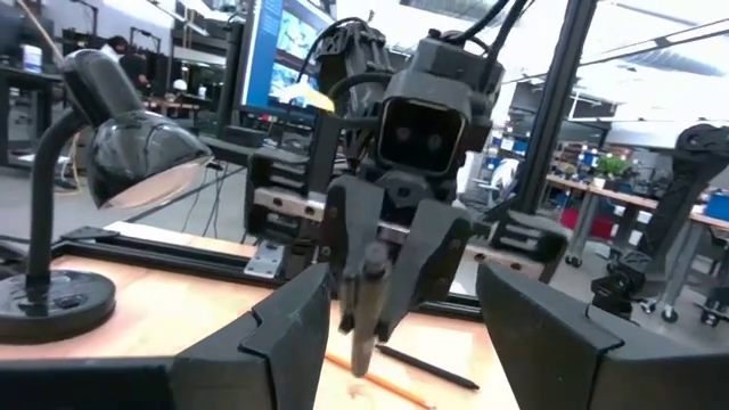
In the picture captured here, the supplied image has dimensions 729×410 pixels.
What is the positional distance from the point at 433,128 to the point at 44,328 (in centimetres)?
45.8

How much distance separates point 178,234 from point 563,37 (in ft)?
2.557

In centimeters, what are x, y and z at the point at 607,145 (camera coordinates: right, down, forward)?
(345.8, -91.6, 526.4)

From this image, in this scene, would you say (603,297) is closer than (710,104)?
Yes

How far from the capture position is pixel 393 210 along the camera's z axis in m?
0.212

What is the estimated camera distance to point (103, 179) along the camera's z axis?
36.3 cm

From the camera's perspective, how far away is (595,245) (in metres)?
4.739

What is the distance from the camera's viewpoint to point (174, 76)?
5.145m

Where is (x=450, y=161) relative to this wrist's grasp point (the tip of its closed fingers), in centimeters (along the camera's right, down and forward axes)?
(3.8, -4.7, 10.6)

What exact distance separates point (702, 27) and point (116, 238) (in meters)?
5.634

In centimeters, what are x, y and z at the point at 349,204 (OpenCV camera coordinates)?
(-0.9, -0.2, 18.8)

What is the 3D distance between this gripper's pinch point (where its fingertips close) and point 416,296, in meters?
0.071

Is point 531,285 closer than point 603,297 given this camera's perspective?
Yes

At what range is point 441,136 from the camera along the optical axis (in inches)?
8.18

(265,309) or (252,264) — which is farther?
(252,264)

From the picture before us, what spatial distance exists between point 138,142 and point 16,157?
436.2cm

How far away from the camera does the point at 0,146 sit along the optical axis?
10.950ft

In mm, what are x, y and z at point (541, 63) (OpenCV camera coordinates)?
(2341, -1958, 4922)

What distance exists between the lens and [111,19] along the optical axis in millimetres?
4478

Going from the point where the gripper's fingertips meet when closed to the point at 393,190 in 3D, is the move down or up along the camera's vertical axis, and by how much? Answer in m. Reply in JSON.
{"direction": "up", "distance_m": 0.029}

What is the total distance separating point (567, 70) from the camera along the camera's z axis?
1.853 ft

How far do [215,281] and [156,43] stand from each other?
217.30 inches

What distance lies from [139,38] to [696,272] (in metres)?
6.736

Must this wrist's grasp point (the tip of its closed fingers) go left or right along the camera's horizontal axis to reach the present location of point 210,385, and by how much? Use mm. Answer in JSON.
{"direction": "left", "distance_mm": 28}

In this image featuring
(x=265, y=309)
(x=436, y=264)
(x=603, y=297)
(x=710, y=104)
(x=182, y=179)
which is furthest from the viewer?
(x=710, y=104)

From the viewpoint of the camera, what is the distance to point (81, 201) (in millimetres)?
3176

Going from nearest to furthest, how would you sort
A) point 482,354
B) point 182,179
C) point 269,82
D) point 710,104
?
point 182,179, point 482,354, point 269,82, point 710,104
